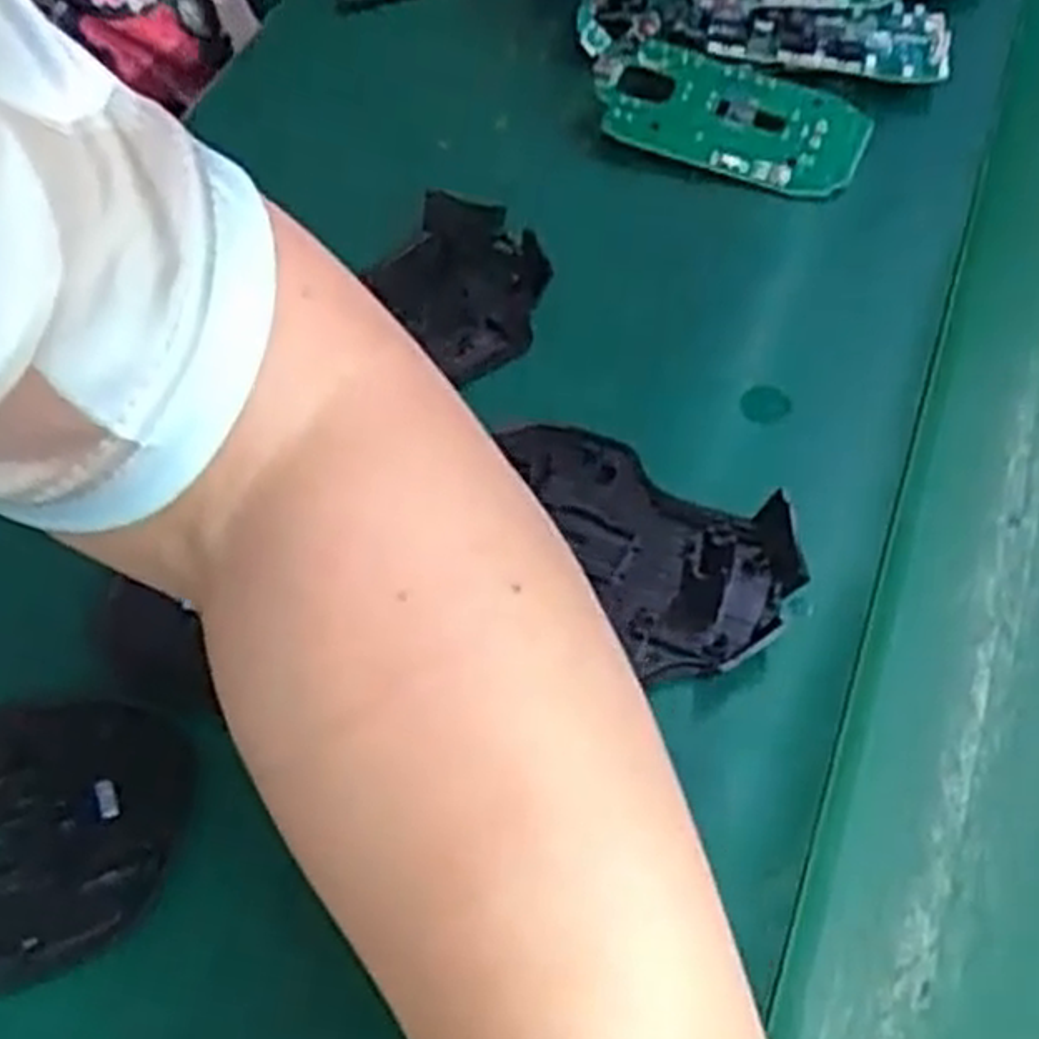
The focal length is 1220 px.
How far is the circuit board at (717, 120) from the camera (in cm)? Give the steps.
Edges: (594, 77), (862, 160)
Physical span ≈ 10.1 cm
Span in the image = √((862 - 594)² + (160 - 77)²) = 281 px
Depth = focal length · physical span / span in the image = 1220 · 10.1 / 281 = 43.9 cm
